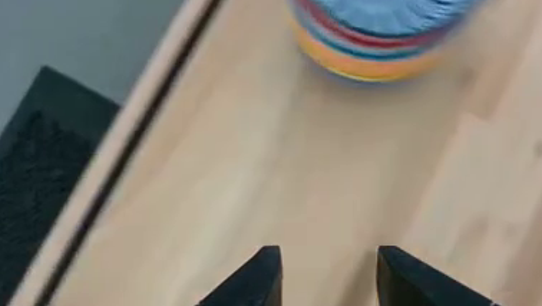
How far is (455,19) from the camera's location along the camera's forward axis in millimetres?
266

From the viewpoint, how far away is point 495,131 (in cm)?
40.8

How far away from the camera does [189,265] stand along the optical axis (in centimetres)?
36.0

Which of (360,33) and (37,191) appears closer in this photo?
(360,33)

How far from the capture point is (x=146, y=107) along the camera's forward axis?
0.40 meters

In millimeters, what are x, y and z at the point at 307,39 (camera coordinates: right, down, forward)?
(25, -76, 319)

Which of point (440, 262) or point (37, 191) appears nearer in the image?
point (440, 262)

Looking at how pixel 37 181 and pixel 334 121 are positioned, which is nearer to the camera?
pixel 334 121

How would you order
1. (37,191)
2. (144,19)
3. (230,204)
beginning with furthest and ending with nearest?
(144,19) → (37,191) → (230,204)

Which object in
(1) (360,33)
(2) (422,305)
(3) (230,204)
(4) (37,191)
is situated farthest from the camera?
(4) (37,191)

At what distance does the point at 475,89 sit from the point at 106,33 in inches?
44.28

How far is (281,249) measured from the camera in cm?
35.8

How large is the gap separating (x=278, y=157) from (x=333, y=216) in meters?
0.06

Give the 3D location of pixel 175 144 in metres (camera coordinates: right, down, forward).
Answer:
(-0.076, -0.006, 0.379)

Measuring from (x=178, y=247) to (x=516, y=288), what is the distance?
0.934ft

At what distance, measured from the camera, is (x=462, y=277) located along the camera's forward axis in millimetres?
383

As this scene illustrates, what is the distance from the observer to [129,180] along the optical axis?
37.4 centimetres

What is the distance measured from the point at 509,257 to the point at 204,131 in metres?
0.28

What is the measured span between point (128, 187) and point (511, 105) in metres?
0.34

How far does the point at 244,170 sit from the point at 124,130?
0.11 metres

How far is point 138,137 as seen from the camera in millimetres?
394

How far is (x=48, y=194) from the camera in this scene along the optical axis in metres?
0.69

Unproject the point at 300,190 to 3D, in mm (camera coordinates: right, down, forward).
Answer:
(23, 30, 366)
